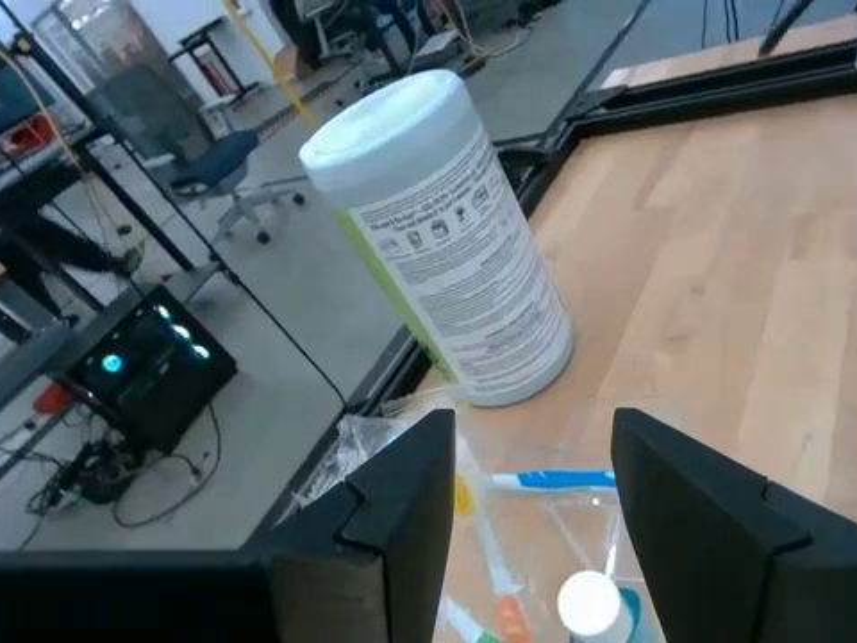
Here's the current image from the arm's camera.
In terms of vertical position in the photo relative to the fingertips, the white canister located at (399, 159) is further up.
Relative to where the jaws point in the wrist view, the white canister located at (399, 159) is 3 centimeters up.
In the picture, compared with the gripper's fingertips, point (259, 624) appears lower.
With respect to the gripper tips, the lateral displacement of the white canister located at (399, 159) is 5 centimeters to the left.
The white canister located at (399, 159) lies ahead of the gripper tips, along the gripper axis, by 22 centimeters.
